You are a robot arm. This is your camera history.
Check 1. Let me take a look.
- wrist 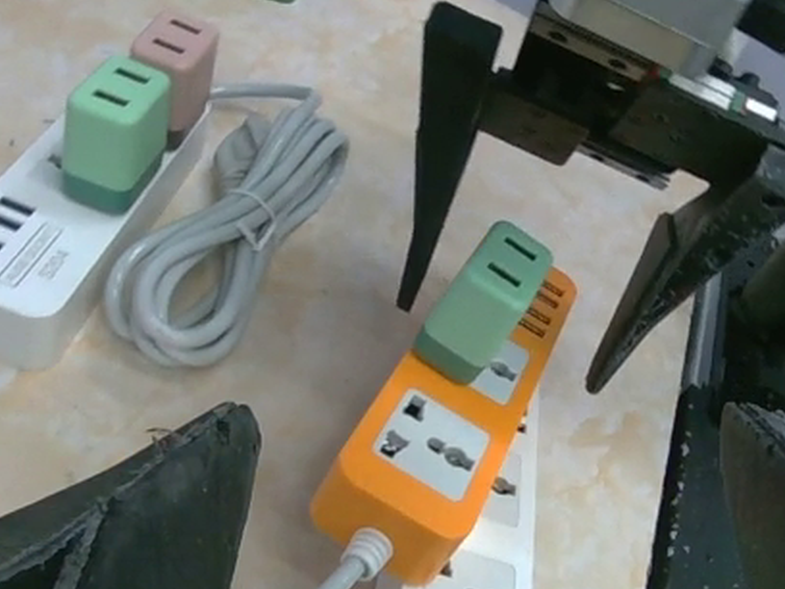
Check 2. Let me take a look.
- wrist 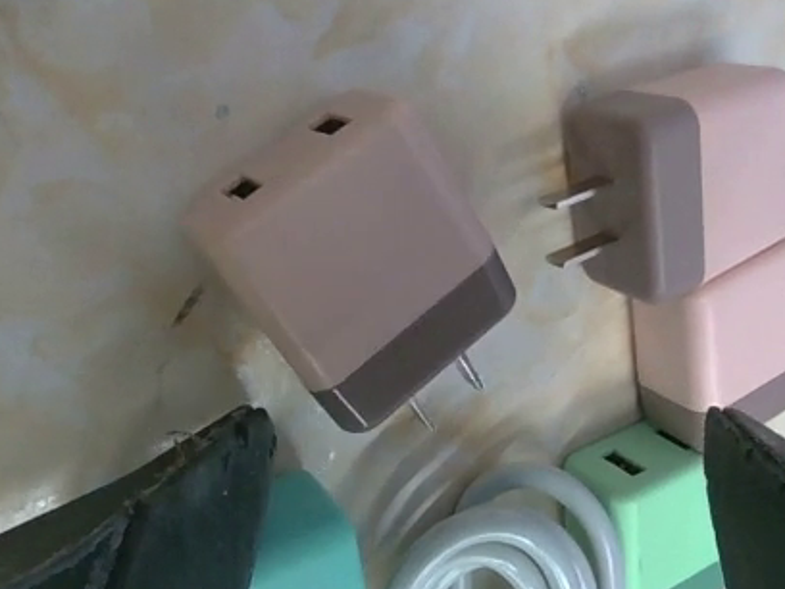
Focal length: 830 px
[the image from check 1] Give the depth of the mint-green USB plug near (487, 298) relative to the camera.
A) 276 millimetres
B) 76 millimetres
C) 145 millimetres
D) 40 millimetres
A)
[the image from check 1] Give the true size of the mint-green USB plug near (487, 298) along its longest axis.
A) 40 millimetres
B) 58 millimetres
B)
